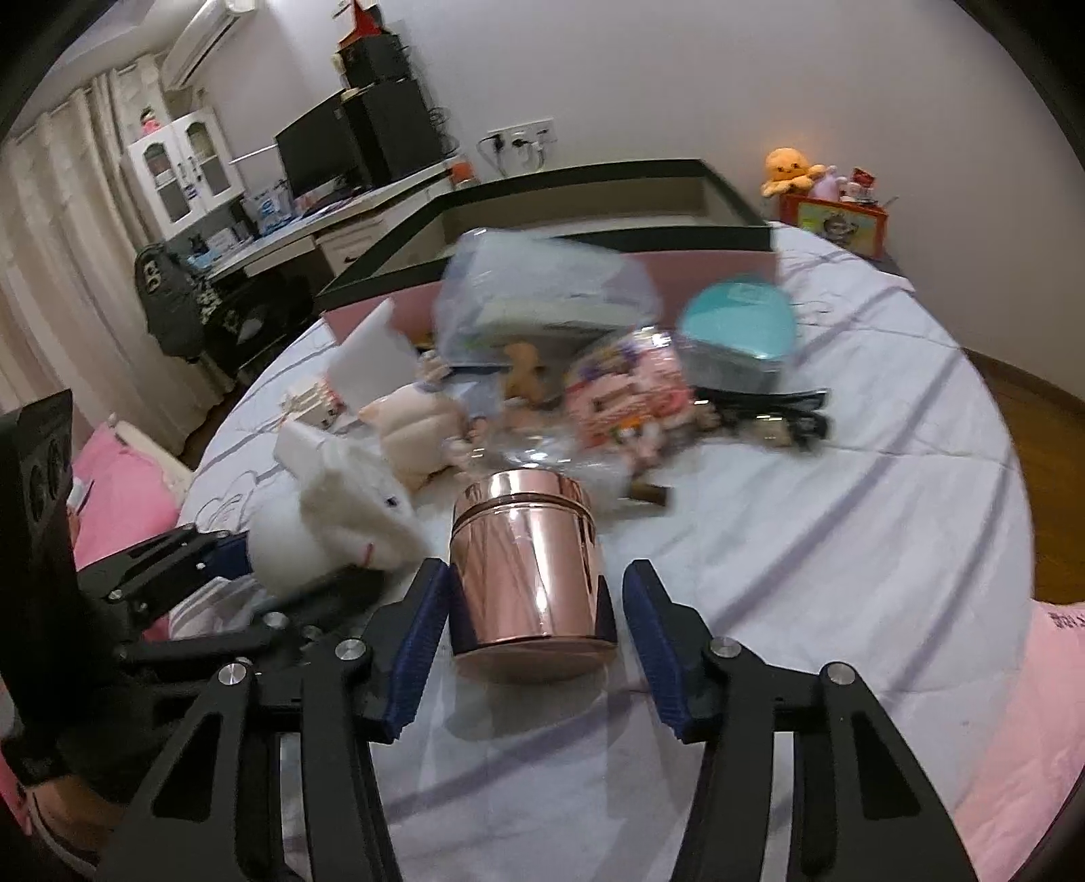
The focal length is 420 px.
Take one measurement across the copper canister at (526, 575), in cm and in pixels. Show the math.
Actual span ≈ 3.7 cm
Opposite edges: (461, 585), (602, 565)
Apparent span = √((602 − 461)² + (585 − 565)²) = 142 px
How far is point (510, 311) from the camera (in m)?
0.15
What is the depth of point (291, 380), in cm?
28.8
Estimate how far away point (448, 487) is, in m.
0.18
